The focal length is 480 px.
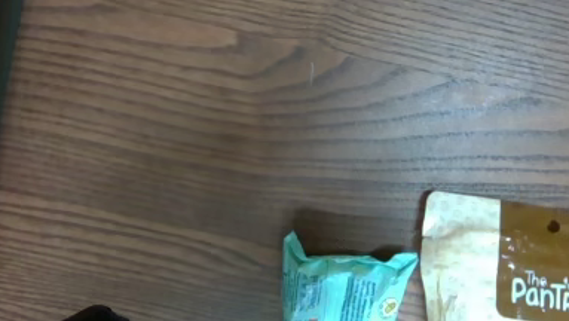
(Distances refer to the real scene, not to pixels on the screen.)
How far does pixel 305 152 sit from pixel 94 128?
12.8 cm

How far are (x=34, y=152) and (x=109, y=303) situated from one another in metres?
0.102

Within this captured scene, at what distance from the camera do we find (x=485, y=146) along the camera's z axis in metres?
0.280

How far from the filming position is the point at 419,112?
28.3cm

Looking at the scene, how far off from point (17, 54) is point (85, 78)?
0.043m

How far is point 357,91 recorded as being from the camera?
0.943ft

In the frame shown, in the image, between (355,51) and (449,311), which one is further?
(355,51)

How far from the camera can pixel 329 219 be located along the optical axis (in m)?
0.294

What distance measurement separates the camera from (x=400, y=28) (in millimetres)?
282

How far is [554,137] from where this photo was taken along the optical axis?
27.4 cm

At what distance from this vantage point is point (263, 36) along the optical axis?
0.293 m

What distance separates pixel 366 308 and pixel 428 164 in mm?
93

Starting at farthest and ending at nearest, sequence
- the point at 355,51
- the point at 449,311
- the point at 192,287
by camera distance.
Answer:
the point at 192,287 → the point at 355,51 → the point at 449,311

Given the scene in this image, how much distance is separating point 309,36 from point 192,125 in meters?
0.088

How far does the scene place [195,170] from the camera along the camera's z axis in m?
0.303

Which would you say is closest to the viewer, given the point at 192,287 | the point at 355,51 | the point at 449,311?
the point at 449,311

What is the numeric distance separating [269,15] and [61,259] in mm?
195

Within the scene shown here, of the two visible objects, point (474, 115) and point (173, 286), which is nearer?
point (474, 115)

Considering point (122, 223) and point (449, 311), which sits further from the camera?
point (122, 223)

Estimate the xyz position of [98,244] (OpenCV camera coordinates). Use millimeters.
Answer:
(-112, 51, 313)

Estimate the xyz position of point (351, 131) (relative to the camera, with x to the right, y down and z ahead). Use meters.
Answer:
(0.041, -0.017, 0.289)

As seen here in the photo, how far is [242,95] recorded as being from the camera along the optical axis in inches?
11.67

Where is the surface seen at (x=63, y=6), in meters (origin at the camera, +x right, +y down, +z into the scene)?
(-0.129, -0.091, 0.307)
